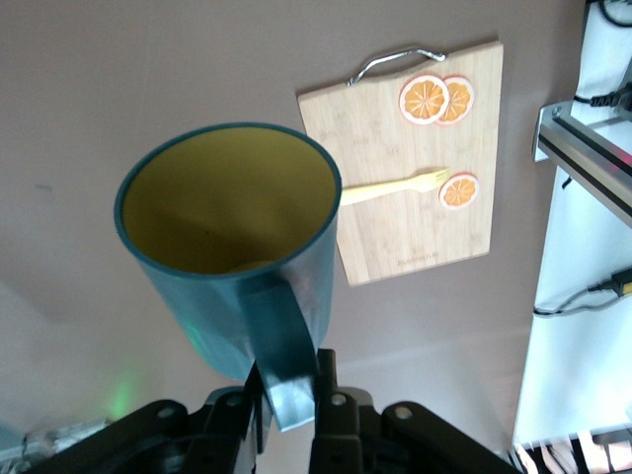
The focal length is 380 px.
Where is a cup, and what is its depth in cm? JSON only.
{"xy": [224, 212], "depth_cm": 19.4}
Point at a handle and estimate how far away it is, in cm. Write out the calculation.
Position in the image: (286, 360)
Edges: (257, 363), (312, 344)
Apparent size = √((312 − 257)² + (363 − 344)²) = 58 px
Physical size ≈ 1.8 cm
Distance = focal length × physical size / apparent size = 380 × 1.8 / 58 = 11.8 cm
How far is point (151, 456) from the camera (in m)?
0.105
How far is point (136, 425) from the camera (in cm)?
10.4
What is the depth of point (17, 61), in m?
0.399
